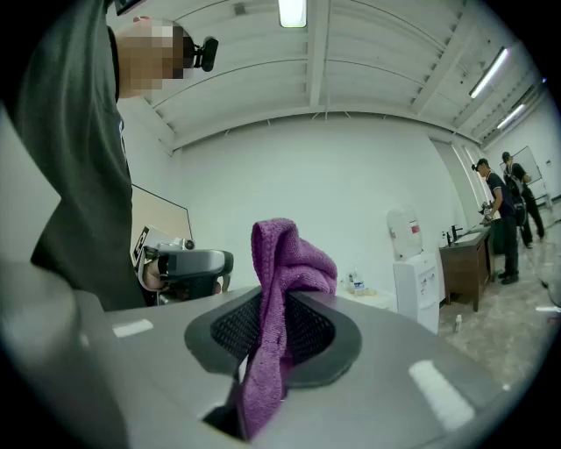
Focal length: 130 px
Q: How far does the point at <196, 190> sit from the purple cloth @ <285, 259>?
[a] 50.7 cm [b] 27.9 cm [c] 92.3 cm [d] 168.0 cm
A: [d]
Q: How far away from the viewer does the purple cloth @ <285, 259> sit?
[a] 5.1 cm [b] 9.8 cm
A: [b]
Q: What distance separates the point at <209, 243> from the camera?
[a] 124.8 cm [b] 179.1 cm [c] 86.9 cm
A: [a]
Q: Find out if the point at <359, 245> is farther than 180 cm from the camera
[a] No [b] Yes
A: [a]
